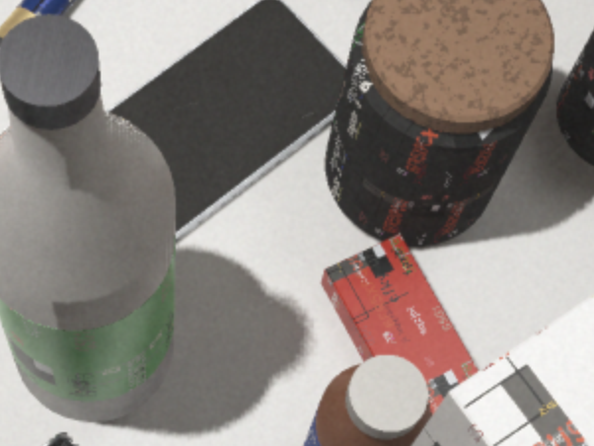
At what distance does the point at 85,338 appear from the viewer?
585 mm

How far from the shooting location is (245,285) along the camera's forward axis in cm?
74.3

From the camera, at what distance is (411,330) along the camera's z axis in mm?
718

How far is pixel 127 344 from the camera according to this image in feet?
2.004

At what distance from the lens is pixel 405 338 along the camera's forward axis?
2.350 ft

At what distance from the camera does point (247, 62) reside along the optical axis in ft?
2.546

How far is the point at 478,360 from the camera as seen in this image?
0.739 m

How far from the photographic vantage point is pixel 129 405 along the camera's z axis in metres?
0.703
